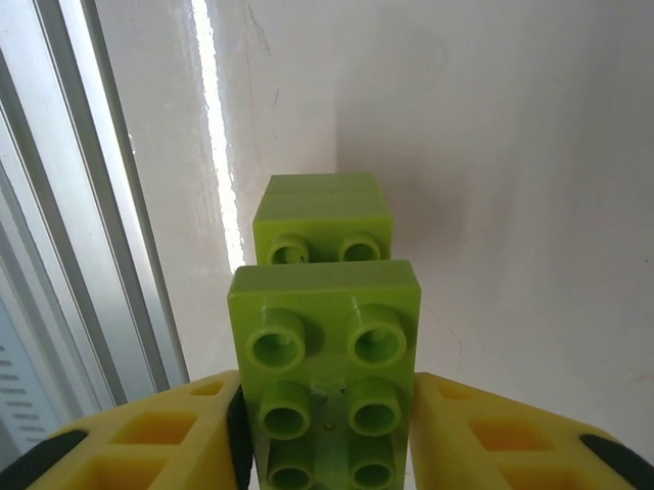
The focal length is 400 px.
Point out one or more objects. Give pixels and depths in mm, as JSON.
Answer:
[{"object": "lime green lego", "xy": [324, 378], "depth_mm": 78}]

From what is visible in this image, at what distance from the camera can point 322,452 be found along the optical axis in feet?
0.281

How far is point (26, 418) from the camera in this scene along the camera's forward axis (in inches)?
10.10

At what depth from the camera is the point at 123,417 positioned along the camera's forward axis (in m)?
0.069

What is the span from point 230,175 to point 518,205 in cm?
12.0

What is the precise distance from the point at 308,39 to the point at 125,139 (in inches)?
3.44

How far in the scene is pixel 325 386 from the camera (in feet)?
0.260

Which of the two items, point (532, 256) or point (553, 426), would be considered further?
point (532, 256)

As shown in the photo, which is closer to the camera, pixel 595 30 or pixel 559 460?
pixel 559 460

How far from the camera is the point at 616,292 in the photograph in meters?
0.177

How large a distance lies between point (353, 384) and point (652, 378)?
19.7 cm

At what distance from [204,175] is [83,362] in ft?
0.473

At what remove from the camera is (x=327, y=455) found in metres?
0.086

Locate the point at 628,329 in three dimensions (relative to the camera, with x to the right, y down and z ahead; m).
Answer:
(0.141, 0.039, 0.184)

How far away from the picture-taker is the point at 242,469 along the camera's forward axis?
0.083 metres

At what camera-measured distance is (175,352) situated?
8.61 inches

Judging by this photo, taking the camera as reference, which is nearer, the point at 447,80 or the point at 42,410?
the point at 447,80

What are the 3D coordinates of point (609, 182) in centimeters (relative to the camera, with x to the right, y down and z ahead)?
(11.2, -2.5, 15.6)
